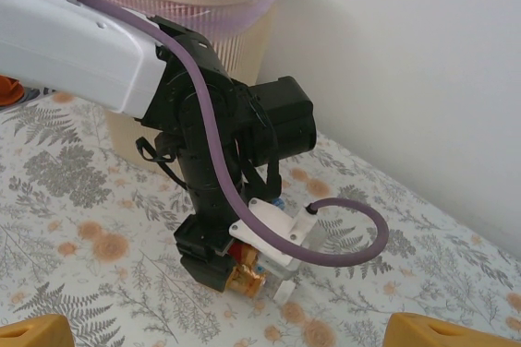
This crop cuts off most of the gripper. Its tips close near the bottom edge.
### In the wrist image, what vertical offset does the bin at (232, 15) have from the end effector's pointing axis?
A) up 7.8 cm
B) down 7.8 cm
A) up 7.8 cm

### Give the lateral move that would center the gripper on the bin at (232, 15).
Right 0.6 cm.

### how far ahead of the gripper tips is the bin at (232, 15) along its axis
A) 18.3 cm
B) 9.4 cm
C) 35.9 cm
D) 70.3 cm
C) 35.9 cm

